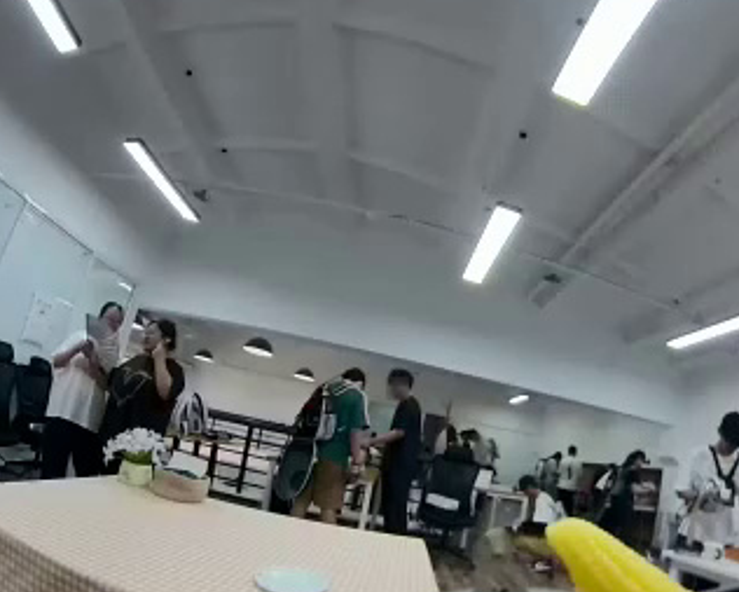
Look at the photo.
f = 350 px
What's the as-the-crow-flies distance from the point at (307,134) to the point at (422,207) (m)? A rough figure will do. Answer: My estimate is 1.40 m.
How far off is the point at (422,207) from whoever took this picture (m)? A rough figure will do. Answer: Roughly 4.10 m from the viewpoint.
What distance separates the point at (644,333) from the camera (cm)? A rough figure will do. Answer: Looks like 390 cm.
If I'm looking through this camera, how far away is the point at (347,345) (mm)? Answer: Depth: 4430 mm.
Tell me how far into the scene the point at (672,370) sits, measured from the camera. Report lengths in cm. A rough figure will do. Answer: 403 cm or so.
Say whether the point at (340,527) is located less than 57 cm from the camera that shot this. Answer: no
